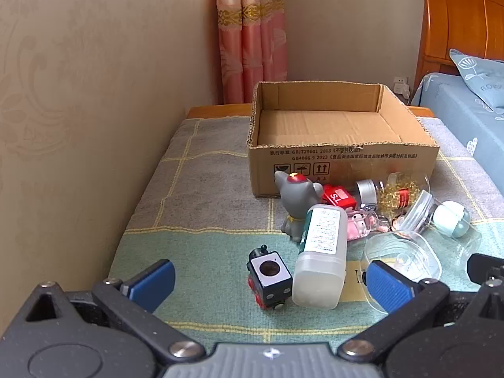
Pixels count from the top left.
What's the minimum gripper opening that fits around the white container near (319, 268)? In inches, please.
Just about 1.6 in.
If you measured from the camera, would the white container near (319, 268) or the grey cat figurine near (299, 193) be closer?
The white container is the nearer one.
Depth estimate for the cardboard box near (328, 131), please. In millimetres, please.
The camera is 491 mm from the cardboard box near (328, 131).
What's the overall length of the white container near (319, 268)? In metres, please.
That's around 0.099 m.
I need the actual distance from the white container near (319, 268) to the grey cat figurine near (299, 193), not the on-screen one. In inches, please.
It's about 3.5 in.
